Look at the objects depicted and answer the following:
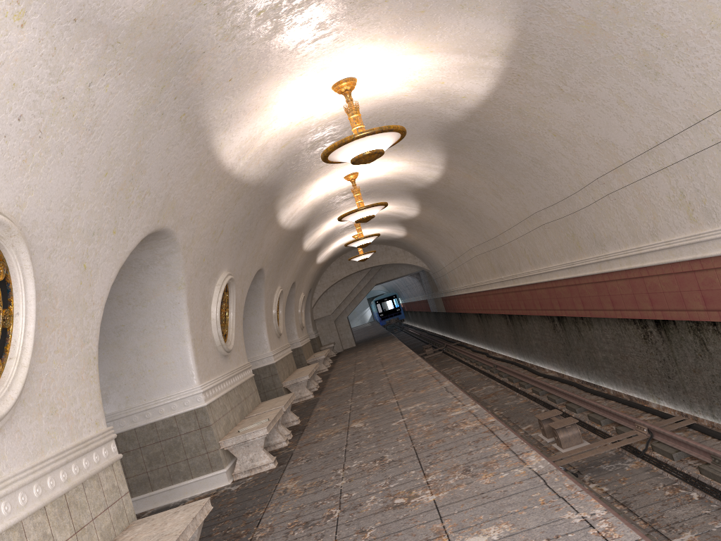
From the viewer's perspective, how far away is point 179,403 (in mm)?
7509

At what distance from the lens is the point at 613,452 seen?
782 centimetres

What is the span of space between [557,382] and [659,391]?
3862mm

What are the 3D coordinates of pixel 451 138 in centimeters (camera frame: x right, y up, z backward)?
(140, 203, -961)

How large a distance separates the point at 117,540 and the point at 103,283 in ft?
6.31

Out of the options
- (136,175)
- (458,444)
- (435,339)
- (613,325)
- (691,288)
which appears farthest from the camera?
(435,339)

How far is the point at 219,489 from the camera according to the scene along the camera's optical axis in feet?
24.0

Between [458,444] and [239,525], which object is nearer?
[239,525]

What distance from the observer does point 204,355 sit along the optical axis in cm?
806

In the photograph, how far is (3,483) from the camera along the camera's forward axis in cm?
337

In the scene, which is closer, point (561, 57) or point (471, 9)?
point (471, 9)

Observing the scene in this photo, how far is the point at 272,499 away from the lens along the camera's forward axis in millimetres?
6105

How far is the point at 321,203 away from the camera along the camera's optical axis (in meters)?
13.2

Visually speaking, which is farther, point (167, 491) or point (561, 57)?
point (167, 491)

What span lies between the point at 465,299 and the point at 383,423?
44.0 feet

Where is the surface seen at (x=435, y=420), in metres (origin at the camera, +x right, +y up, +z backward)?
(0.88, -1.77, -7.35)

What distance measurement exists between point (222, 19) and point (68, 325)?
2464mm

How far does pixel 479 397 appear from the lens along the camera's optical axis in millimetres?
13886

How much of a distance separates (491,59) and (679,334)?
13.0ft

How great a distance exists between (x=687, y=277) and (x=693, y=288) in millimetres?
132

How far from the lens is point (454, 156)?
10.5 meters

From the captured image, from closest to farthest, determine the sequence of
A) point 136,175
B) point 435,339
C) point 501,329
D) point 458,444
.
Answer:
point 136,175 < point 458,444 < point 501,329 < point 435,339

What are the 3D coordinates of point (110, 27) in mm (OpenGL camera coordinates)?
(-1468, 1427, -3662)
